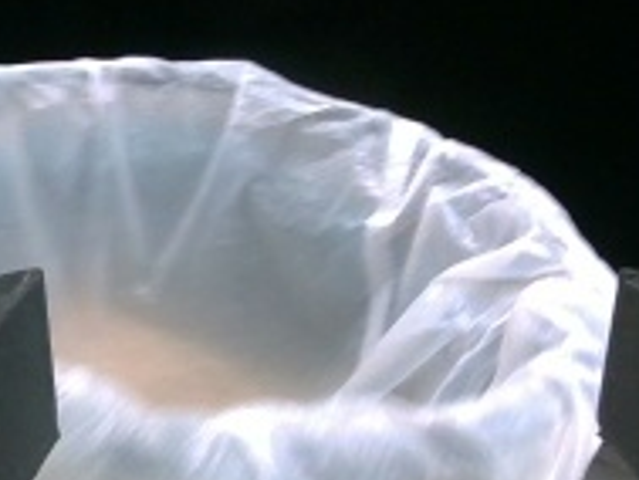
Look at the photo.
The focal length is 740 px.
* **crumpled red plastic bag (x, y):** not visible
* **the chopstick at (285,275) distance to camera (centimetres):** not visible
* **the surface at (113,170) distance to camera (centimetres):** 32.2
